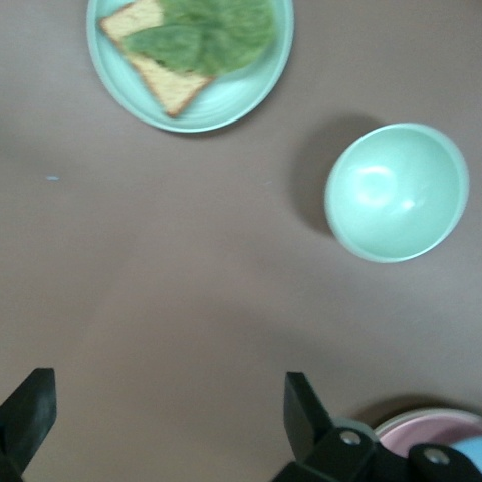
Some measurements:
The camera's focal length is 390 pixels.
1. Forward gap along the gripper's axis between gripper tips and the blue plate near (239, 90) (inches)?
10.2
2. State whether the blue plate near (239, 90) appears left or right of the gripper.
right
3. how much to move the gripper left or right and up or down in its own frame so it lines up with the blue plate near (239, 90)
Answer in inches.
right: 2.2 / up: 7.9
